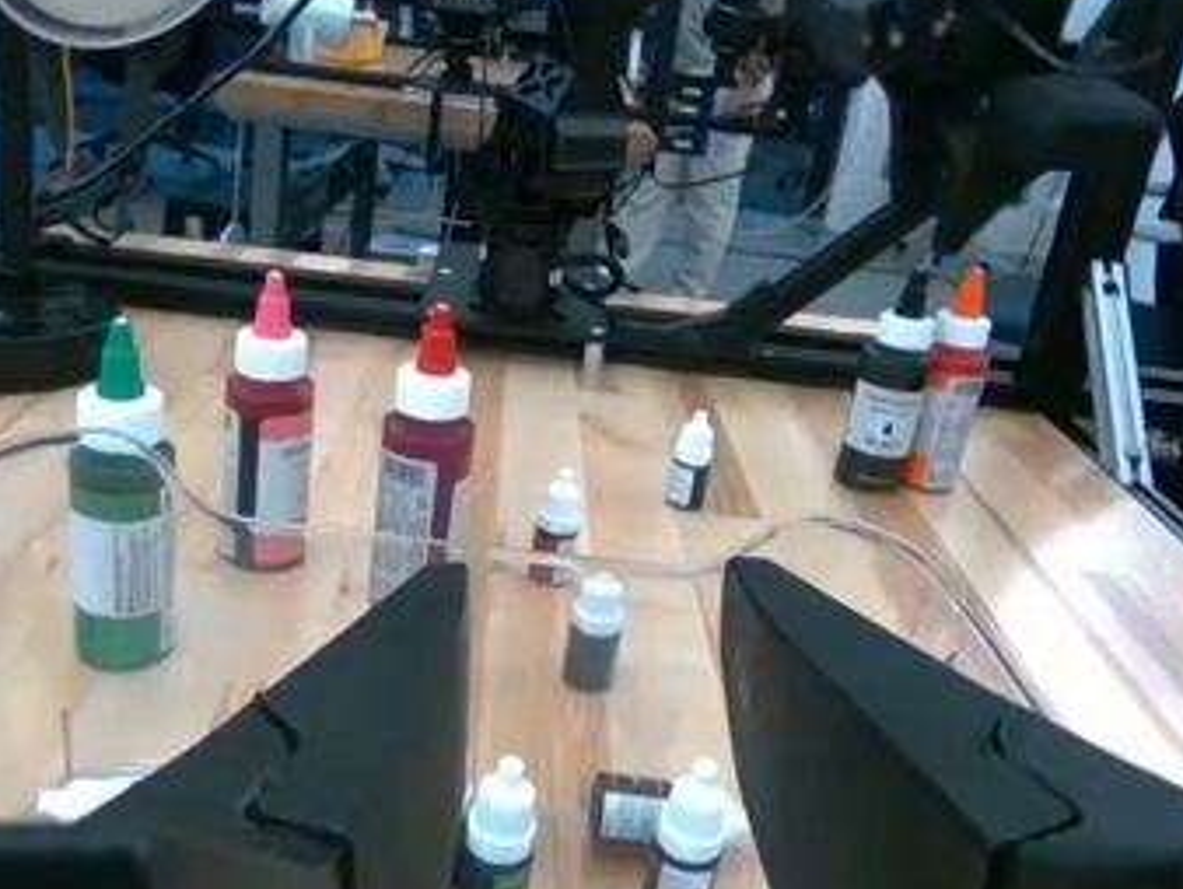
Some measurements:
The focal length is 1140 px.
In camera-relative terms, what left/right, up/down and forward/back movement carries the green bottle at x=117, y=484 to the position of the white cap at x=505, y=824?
Right 12.6 centimeters, down 8.4 centimeters, back 7.3 centimeters
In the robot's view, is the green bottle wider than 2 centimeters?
Yes
